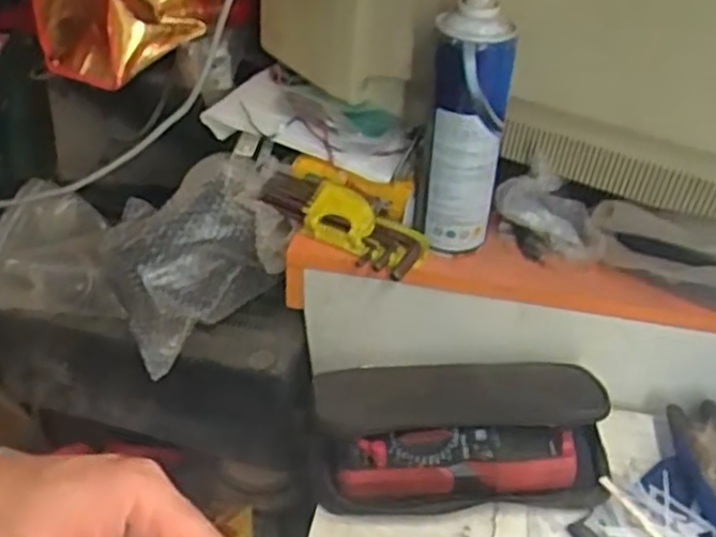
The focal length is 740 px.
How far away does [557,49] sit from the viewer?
0.836 meters

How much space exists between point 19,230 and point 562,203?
0.566 metres

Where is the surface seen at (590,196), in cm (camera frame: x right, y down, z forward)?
(19.9, -6.2, 62.5)

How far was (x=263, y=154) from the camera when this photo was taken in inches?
27.80

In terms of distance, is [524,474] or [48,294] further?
[48,294]

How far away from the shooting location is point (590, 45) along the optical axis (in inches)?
31.64

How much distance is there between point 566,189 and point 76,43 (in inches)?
20.89

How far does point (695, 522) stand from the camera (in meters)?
0.561

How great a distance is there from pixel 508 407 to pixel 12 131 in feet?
2.454

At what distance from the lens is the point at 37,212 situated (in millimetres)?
810

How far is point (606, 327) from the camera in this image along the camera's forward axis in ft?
2.064

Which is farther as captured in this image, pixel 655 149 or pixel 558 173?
pixel 558 173

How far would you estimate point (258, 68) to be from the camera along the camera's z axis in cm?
77.8

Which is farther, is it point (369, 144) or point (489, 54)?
point (369, 144)

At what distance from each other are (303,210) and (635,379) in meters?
0.338

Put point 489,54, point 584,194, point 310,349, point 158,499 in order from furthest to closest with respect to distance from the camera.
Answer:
point 310,349 > point 584,194 > point 489,54 > point 158,499

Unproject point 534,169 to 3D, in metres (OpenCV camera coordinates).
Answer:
(0.151, -0.085, 0.629)

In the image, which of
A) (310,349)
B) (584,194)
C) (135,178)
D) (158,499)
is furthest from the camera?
(135,178)

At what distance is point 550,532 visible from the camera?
562mm

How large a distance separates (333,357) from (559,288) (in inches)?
8.57

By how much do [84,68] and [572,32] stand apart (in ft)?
1.696

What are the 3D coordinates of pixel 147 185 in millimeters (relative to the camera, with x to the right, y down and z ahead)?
(-224, -88, 798)

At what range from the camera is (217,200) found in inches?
26.32
